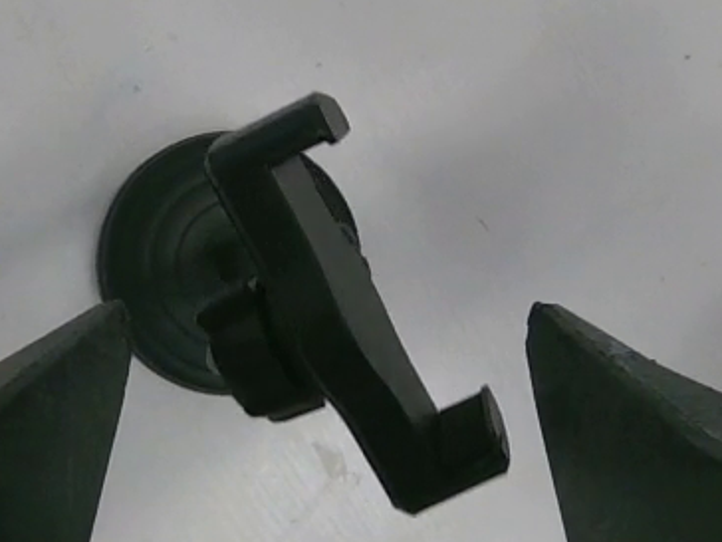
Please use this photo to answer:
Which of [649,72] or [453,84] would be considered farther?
[649,72]

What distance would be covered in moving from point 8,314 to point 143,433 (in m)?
0.07

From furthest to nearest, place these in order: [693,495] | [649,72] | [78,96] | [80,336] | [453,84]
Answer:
[649,72], [453,84], [78,96], [80,336], [693,495]

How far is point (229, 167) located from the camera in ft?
0.43

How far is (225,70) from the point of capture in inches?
13.24

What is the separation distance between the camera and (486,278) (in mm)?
380

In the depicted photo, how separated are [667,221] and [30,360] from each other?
371mm

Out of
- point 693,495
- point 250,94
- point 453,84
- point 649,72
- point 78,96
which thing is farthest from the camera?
point 649,72

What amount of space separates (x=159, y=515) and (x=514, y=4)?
29.0cm

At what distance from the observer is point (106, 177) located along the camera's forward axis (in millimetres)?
321

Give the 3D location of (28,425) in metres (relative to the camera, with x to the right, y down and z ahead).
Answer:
(-0.043, 0.020, 0.100)

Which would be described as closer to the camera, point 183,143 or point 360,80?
point 183,143

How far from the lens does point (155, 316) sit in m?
0.32

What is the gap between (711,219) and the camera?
424 millimetres

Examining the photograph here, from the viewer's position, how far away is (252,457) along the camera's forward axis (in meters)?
0.34

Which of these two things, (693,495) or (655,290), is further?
(655,290)

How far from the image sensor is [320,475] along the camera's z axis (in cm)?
35.4

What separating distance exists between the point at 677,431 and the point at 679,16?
15.30 inches

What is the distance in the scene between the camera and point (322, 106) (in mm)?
132

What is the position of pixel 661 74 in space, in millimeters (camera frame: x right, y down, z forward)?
(160, -105, 412)

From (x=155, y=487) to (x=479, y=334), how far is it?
0.535ft

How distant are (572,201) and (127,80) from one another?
22.2cm

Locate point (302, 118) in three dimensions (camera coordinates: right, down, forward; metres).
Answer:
(-0.010, -0.026, 0.131)
